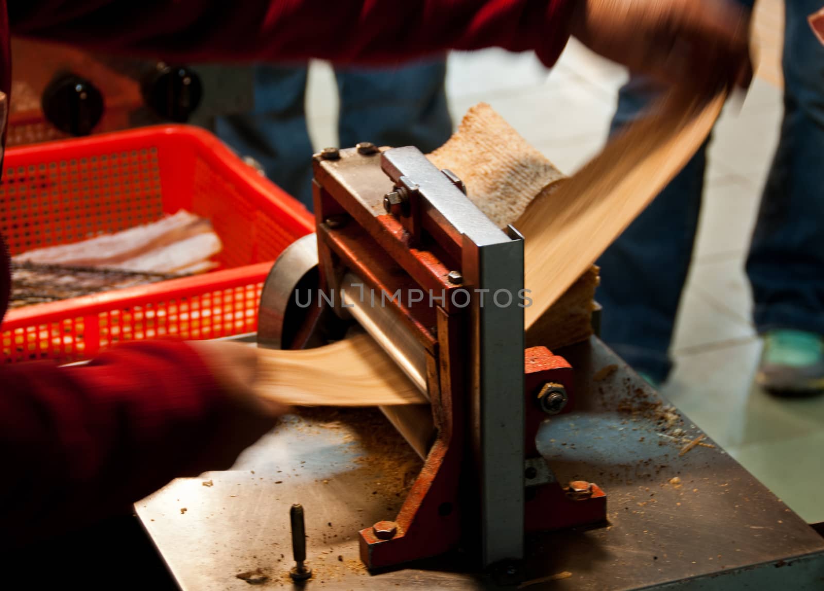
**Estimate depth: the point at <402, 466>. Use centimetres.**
135.4 centimetres

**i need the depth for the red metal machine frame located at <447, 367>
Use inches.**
46.4 inches

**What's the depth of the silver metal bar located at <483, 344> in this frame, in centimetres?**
114.4 centimetres

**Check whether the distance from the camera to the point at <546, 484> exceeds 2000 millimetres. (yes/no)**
no

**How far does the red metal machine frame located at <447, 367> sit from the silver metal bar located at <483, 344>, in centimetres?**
4.7 centimetres

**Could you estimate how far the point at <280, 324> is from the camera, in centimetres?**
146.3 centimetres

